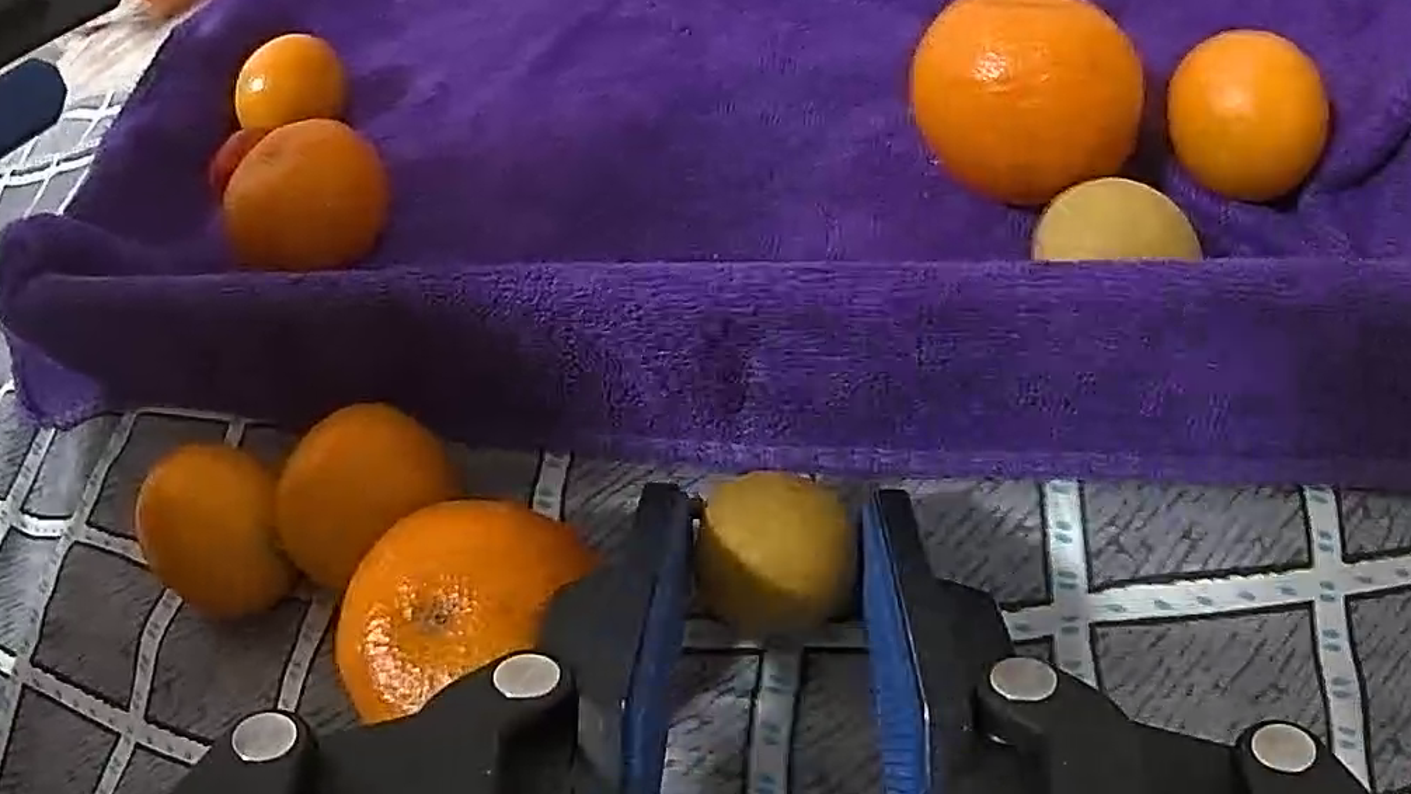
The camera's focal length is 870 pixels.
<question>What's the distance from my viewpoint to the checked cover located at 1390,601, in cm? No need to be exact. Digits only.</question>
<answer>10</answer>
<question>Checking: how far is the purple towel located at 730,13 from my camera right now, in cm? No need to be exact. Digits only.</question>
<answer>22</answer>
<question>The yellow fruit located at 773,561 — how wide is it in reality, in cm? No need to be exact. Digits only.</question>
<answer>2</answer>
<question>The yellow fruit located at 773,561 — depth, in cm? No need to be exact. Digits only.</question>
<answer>10</answer>
